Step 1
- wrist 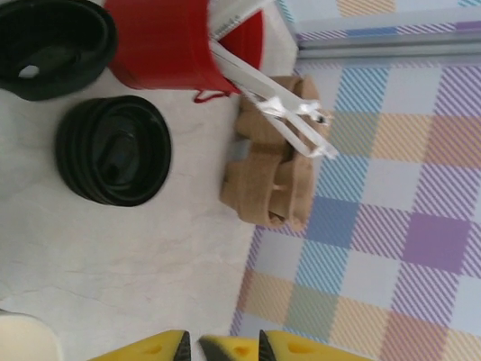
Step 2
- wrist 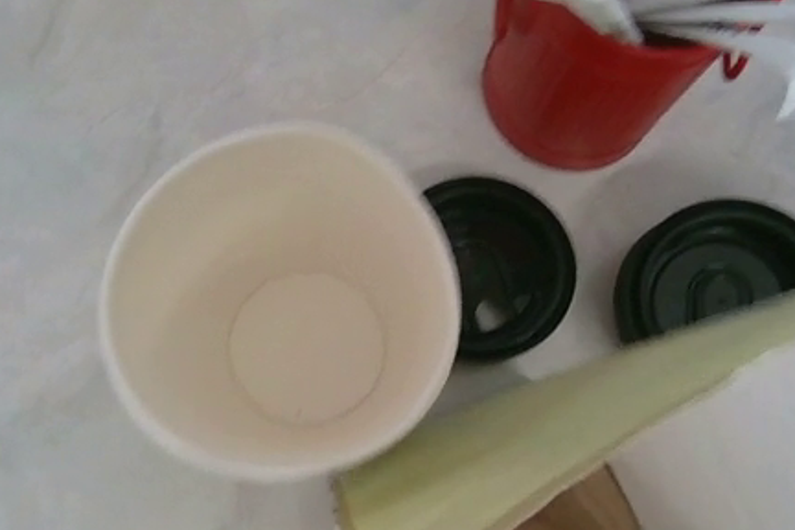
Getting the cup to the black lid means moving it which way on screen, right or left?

right

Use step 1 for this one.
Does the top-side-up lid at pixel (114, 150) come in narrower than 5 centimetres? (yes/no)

no

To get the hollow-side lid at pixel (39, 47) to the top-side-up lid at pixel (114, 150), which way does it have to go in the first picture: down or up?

down

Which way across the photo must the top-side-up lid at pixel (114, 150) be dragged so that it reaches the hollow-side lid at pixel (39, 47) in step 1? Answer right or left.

left

